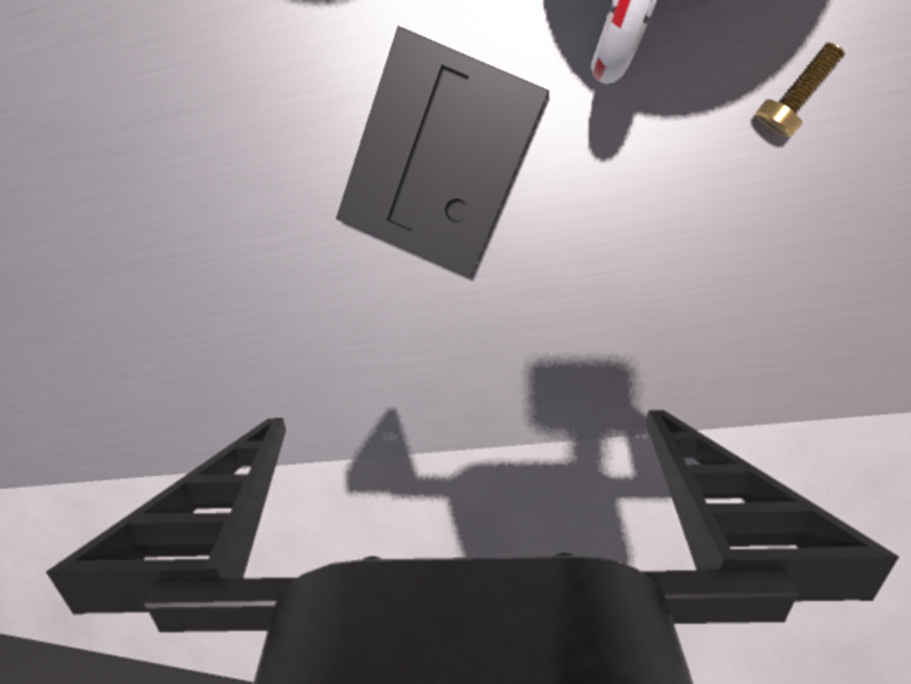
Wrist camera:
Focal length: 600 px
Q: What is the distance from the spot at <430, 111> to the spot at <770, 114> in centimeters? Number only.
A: 12.1
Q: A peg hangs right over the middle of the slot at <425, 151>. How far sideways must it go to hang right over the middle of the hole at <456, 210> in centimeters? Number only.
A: 2.5
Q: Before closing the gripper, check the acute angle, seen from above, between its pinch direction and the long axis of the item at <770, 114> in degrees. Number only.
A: 55
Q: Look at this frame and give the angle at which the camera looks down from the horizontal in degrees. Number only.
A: 69
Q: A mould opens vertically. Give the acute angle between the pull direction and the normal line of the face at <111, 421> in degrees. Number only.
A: 0
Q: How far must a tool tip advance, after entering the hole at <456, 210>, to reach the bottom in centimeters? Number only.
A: 0.5
